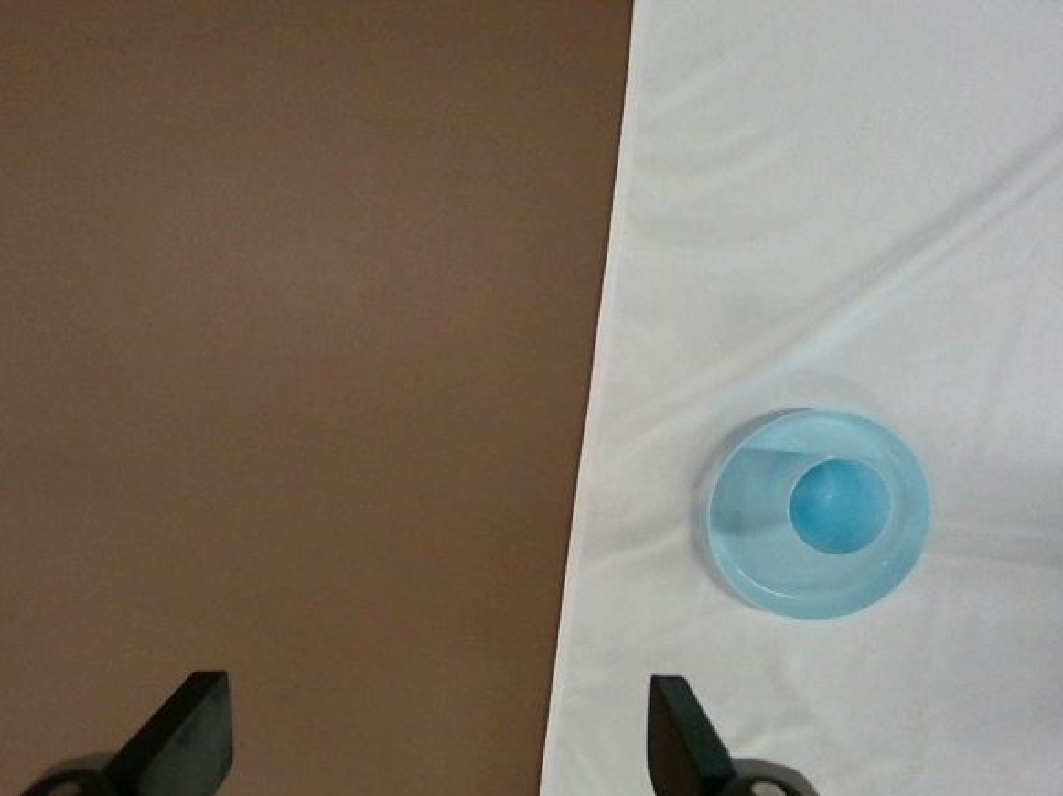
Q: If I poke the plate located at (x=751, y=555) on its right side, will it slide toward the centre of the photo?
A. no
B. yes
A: B.
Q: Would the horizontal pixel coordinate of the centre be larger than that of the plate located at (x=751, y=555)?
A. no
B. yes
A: A.
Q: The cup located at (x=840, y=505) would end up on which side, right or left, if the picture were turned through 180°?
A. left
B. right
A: A.
